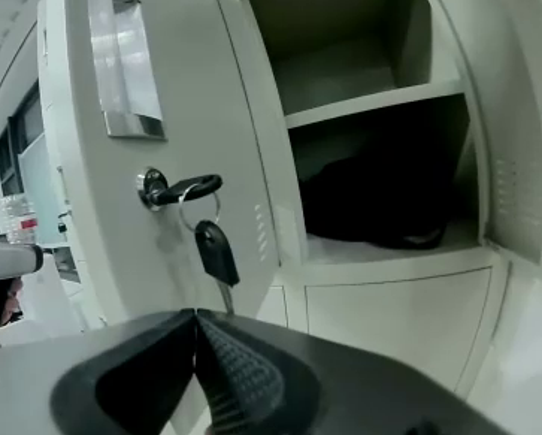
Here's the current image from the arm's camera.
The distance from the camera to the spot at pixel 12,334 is 814 mm.
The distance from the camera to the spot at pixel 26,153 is 1554 mm.
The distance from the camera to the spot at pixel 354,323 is 325 mm.
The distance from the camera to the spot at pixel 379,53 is 532 mm.
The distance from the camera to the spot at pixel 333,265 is 312 mm.
